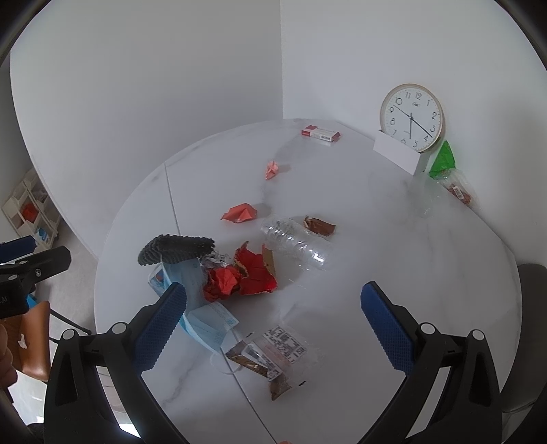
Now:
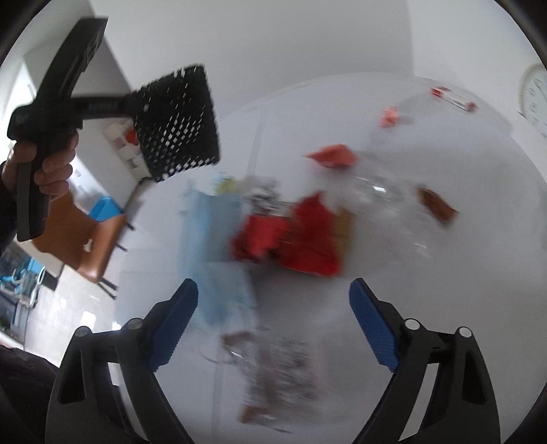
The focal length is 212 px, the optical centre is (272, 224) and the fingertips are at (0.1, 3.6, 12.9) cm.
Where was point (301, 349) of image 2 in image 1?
[279, 331]
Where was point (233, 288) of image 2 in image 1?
[221, 318]
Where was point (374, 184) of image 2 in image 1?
[274, 226]
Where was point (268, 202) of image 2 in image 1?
[214, 258]
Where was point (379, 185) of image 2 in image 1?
[278, 226]
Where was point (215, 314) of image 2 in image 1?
[216, 342]
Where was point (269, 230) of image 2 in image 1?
[229, 274]
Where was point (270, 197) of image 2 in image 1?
[215, 255]
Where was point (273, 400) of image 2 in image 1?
[283, 364]
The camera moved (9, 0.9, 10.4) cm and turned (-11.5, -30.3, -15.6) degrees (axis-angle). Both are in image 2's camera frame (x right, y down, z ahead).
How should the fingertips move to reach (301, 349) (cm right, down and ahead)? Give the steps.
Same point in image 1: (279, 331)
Lens distortion: too large to triangulate
Depth by eye ≈ 14.2 cm
Right of the camera ≈ 2.3 cm
Down from the camera ≈ 9.7 cm
Offset = (right, down, depth) − fingertips = (2.3, 9.7, 14.2) − (0.1, 3.6, 12.9) = (2.2, 6.1, 1.3) cm
If I closed now, would that point be between the fingertips? no
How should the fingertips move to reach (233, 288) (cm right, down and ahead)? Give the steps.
Same point in image 1: (221, 318)
Lens distortion: too large to triangulate
Depth by eye ≈ 19.1 cm
Right of the camera ≈ -3.7 cm
Down from the camera ≈ 6.1 cm
Offset = (right, down, depth) − fingertips = (-3.7, 6.1, 19.1) − (0.1, 3.6, 12.9) = (-3.8, 2.5, 6.2) cm
If I closed now, would that point be between the fingertips? no
